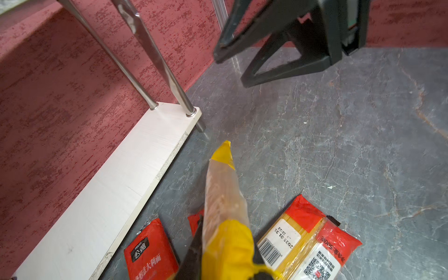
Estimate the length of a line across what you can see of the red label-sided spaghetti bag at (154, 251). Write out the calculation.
Physical size ≈ 8.7 cm
Edge pixels: (126, 263), (170, 246)
Apparent size = √((170 − 126)² + (263 − 246)²) = 47 px
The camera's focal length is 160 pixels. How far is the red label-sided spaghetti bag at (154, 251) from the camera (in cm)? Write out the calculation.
Distance from the camera = focal length × physical size / apparent size = 160 × 8.7 / 47 = 29.6 cm
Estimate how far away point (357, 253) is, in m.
0.21
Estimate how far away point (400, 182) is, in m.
0.24
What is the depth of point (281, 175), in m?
0.31
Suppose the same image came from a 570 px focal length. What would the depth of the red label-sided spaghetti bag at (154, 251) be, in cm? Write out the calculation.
Distance from the camera = focal length × physical size / apparent size = 570 × 8.7 / 47 = 105.5 cm
